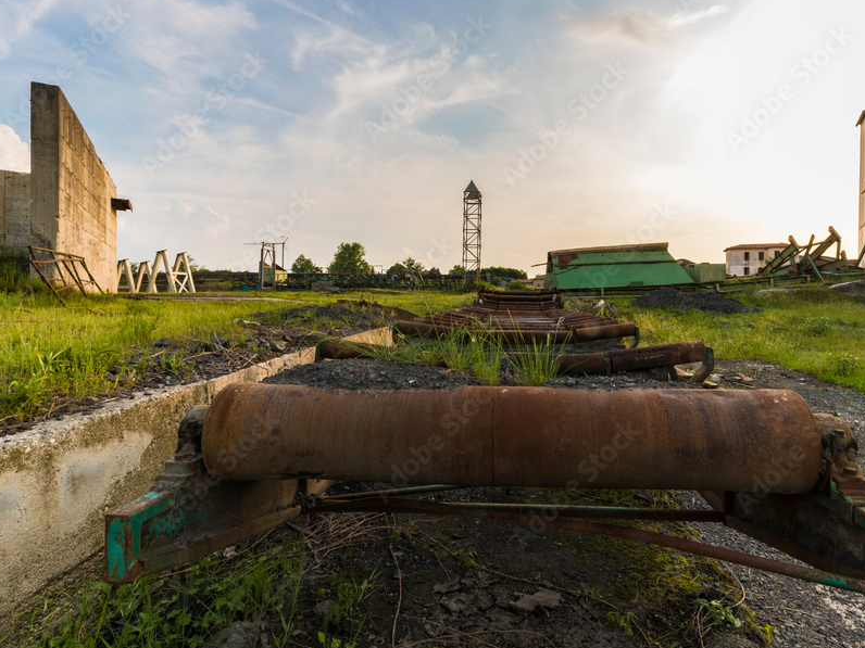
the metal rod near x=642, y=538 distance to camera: 98cm.
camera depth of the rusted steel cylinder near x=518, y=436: 96cm.
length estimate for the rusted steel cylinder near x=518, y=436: 113cm.
